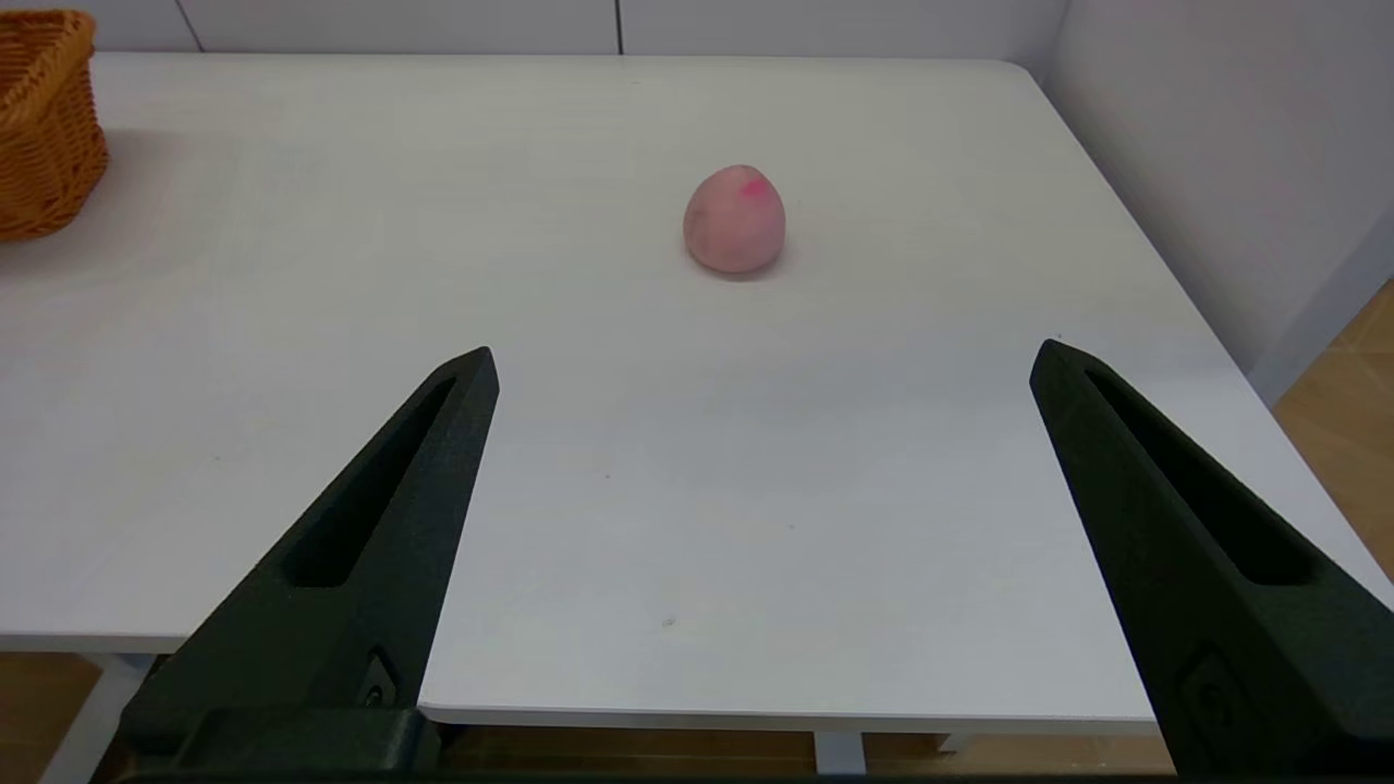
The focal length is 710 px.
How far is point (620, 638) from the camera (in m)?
0.258
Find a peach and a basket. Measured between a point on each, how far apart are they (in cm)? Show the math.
Peach: pixel (733, 218), depth ≈ 38.9 cm
Basket: pixel (45, 121), depth ≈ 43.3 cm
Gap in the image plane ≈ 42.8 cm
Depth gap = 43.3 − 38.9 = 4.4 cm
Total distance = √(gap in the image plane² + depth gap²) = √(42.8² + 4.4²) = 43.0 cm
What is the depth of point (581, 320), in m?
0.383
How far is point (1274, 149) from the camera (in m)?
0.372
